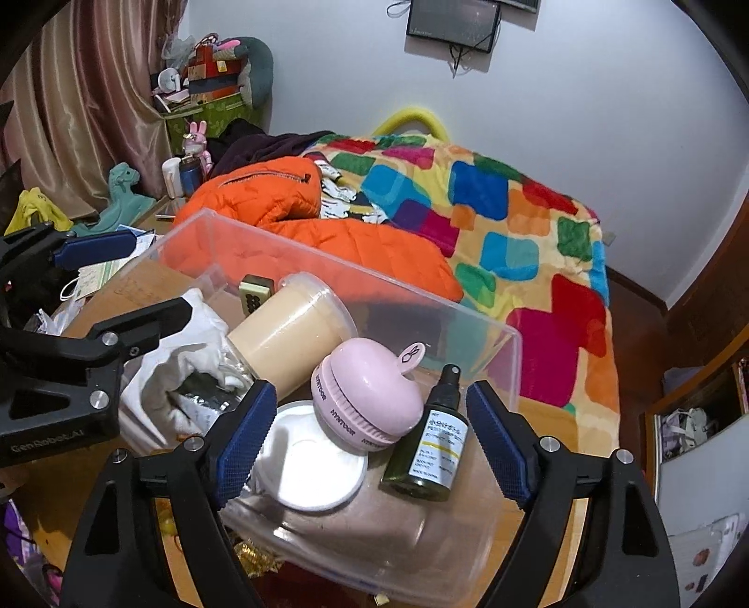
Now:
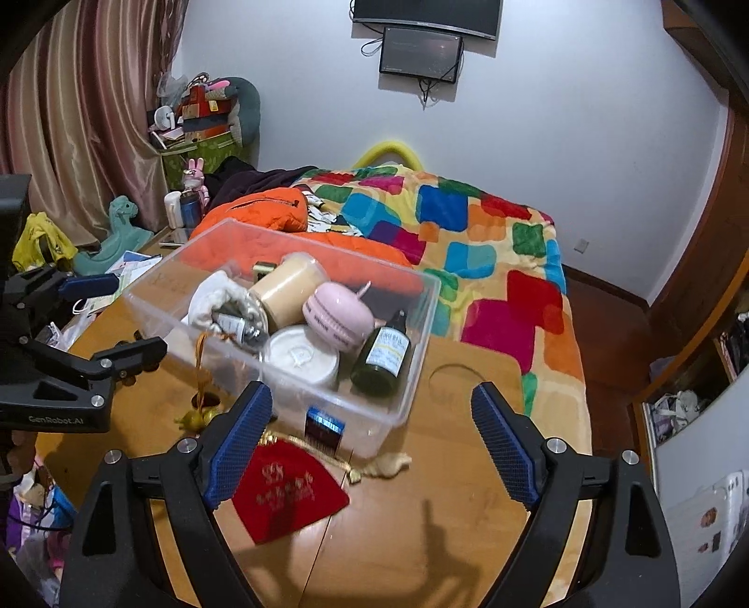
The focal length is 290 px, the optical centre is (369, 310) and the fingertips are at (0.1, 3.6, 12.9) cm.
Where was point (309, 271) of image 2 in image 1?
[321, 310]
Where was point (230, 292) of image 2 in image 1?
[192, 360]
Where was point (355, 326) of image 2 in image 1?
[392, 423]
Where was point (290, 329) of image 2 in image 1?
[291, 406]
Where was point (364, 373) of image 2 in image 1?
[404, 485]
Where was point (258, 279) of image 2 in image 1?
[246, 309]
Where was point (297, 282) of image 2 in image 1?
[303, 328]
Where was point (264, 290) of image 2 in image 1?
[251, 340]
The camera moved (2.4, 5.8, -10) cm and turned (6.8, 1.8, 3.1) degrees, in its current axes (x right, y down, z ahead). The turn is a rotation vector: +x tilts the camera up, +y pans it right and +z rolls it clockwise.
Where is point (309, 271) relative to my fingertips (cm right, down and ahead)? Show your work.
Same point in image 1: (321, 310)
Lens distortion: small
Corrected for the turn = (321, 310) rotated by (-6.8, -1.8, -3.1) degrees = (312, 348)
Shift in y = 348 - 271 = 77 px
Pixels from centre = 348 - 310 = 38 px
Depth = (focal length * move down - pixels from centre * move ahead) / shift = (290 * 5.8 - 38 * (-10)) / 77 = (1682 - (-380)) / 77 = 2062 / 77 = 26.8 cm
Right of the camera = (x - centre x) * depth / focal length = (309 - 369) * 26.8 / 290 = -5.5 cm
Down from the camera = (y - centre y) * depth / focal length = (271 - 310) * 26.8 / 290 = -3.6 cm
From the fingertips = (right, down, depth) - fingertips = (-5.5, -3.6, 26.8) - (0.1, 3.6, 12.9) = (-5.6, -7.2, 13.9) cm
Between the fingers? no
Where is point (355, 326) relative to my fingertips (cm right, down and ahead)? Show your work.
Same point in image 1: (392, 423)
Lens distortion: small
Corrected for the turn = (392, 423) rotated by (-6.8, -1.8, -3.1) degrees = (391, 463)
Shift in y = 463 - 326 = 137 px
Pixels from centre = 463 - 310 = 153 px
Depth = (focal length * move down - pixels from centre * move ahead) / shift = (290 * 5.8 - 153 * (-10)) / 137 = (1682 - (-1530)) / 137 = 3212 / 137 = 23.4 cm
Right of the camera = (x - centre x) * depth / focal length = (355 - 369) * 23.4 / 290 = -1.1 cm
Down from the camera = (y - centre y) * depth / focal length = (326 - 310) * 23.4 / 290 = 1.3 cm
From the fingertips = (right, down, depth) - fingertips = (-1.1, 1.3, 23.4) - (0.1, 3.6, 12.9) = (-1.2, -2.3, 10.5) cm
Between the fingers? no
